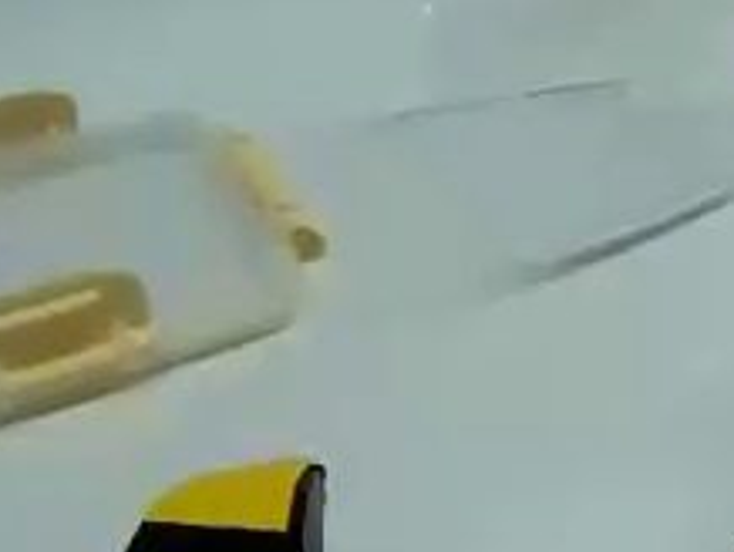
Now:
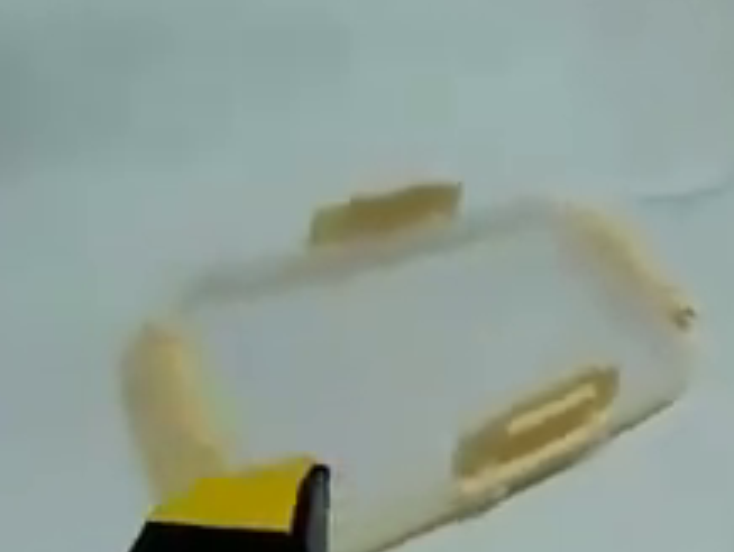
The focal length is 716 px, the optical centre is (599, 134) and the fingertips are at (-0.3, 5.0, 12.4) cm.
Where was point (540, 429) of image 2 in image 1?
[34, 332]
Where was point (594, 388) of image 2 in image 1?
[108, 296]
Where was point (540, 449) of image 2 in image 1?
[60, 359]
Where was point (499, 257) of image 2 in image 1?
[130, 176]
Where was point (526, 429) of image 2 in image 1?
[14, 328]
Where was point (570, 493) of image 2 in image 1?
[118, 414]
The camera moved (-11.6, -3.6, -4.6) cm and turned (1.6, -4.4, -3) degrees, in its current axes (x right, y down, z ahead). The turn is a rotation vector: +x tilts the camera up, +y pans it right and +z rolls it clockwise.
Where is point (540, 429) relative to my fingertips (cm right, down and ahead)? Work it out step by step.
Match in image 1: (34, 332)
Lens distortion: too large to triangulate
Depth ~ 18.8 cm
Right of the camera ~ -1.7 cm
Down from the camera ~ 8.2 cm
From the fingertips = (right, down, depth) - fingertips = (-1.7, 8.2, 18.8) - (-0.3, 5.0, 12.4) = (-1.4, 3.2, 6.4) cm
Is that point where the fingertips would close? no
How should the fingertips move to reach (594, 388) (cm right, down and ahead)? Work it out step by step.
Match in image 1: (108, 296)
Lens distortion: too large to triangulate
Depth ~ 20.2 cm
Right of the camera ~ -0.2 cm
Down from the camera ~ 7.5 cm
From the fingertips = (right, down, depth) - fingertips = (-0.2, 7.5, 20.2) - (-0.3, 5.0, 12.4) = (0.1, 2.5, 7.8) cm
Is that point where the fingertips would close? no
